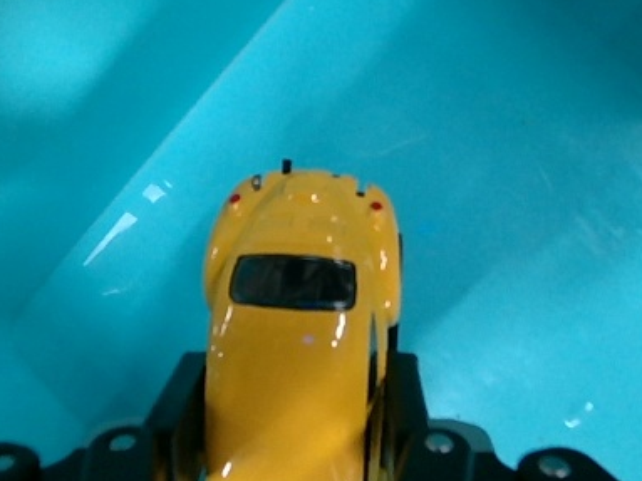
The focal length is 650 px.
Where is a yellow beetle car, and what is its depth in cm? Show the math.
Position in the image: (304, 243)
Opposite edges: (209, 356), (386, 362)
Size in the image = sqrt((386 - 209)^2 + (362 - 356)^2) = 177 px
Real size ≈ 3.7 cm
Depth = focal length * real size / size in the image = 650 * 3.7 / 177 = 13.6 cm
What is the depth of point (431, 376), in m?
0.194
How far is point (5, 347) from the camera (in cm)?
21.1
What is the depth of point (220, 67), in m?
0.208
